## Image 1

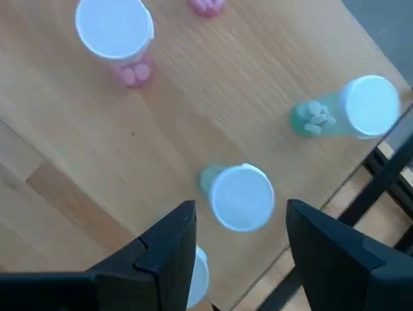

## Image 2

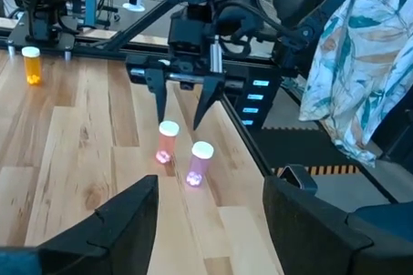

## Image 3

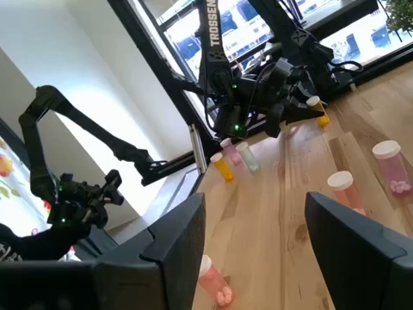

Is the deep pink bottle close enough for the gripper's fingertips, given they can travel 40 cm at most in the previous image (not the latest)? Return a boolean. True
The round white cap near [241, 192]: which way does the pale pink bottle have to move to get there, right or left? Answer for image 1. right
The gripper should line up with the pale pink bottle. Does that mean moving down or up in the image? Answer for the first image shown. up
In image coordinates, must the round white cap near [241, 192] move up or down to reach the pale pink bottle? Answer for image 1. up
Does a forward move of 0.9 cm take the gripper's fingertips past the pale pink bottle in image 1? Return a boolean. False
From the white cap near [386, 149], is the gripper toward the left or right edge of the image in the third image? left
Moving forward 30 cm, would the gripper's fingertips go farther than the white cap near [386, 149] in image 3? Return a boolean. True
